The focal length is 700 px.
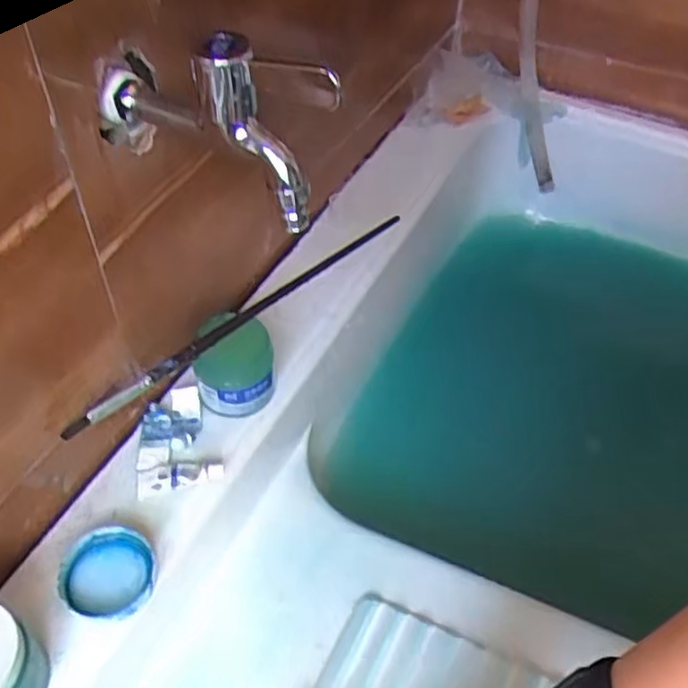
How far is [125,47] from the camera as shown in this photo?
363 mm

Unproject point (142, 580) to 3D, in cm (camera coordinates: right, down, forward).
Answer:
(-12.3, 14.4, 42.7)

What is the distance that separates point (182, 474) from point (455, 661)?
0.217 metres

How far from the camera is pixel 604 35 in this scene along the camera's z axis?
751mm

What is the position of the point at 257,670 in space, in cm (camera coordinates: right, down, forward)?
(-5.7, 21.7, 46.3)

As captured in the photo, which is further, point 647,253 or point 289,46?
point 289,46

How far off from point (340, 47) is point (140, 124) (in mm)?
642

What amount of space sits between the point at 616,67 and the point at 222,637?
2.385ft

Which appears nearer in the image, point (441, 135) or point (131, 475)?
point (131, 475)

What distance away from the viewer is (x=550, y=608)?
0.485m

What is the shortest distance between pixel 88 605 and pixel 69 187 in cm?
24.5

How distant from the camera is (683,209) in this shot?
2.745 feet

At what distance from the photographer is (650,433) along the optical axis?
0.898 m

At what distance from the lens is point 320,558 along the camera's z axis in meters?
0.512

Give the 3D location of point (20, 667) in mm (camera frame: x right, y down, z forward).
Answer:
(-166, 166, 358)

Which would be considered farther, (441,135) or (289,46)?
(289,46)

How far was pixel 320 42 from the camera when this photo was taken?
95.5 cm

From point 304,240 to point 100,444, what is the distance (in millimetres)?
258

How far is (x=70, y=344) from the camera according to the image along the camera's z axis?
15.81 inches

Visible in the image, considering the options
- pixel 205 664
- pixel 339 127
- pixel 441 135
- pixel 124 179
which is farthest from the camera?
pixel 441 135

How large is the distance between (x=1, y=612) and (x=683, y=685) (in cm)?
32.5

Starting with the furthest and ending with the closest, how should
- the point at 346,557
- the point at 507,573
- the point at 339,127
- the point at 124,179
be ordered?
the point at 507,573 → the point at 339,127 → the point at 346,557 → the point at 124,179

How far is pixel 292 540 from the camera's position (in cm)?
51.3
